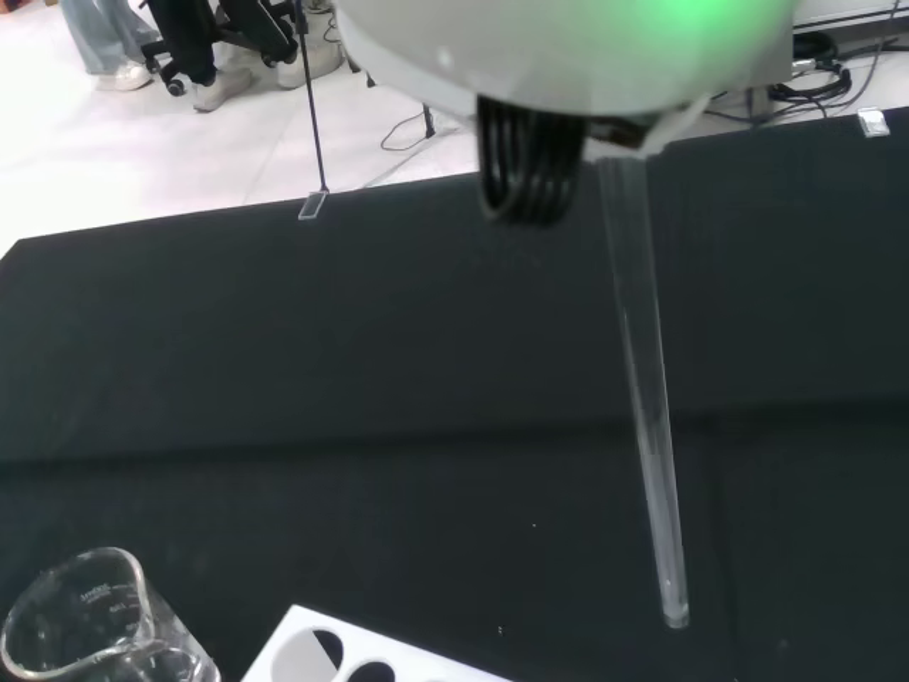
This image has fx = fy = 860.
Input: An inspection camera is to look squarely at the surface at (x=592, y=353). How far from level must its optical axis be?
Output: 90 deg
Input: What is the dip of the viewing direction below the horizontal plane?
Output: 39 deg
